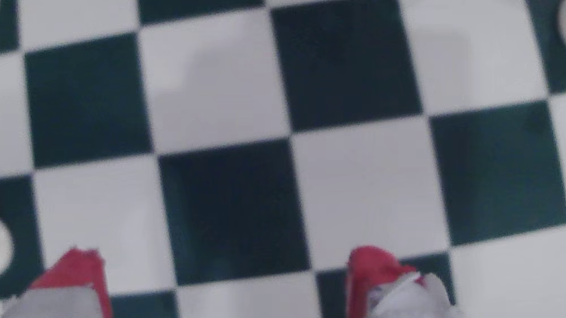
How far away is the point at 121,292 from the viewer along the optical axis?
184 mm

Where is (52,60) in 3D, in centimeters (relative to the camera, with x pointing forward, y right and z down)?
(19.4, -6.7, -2.9)

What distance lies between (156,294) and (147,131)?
45mm

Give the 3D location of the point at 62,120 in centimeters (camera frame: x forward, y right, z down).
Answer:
(19.1, -6.3, -1.1)

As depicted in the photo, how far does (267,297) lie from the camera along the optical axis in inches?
7.21

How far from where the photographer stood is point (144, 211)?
18.7 cm

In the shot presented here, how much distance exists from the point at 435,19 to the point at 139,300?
114mm

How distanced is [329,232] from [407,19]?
6.3 centimetres

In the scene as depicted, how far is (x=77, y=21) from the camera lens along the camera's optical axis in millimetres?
195

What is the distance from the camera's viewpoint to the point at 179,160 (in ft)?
0.619

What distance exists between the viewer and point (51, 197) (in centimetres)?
18.9

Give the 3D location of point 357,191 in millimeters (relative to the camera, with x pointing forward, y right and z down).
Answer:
(186, 20, 9)

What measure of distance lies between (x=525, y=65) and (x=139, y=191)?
4.50 inches

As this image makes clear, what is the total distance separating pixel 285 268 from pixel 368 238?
23 millimetres

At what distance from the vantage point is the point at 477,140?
18.7 cm

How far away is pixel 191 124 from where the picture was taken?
19.0 cm

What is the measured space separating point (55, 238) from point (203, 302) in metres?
0.046

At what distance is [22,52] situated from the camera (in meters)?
0.194
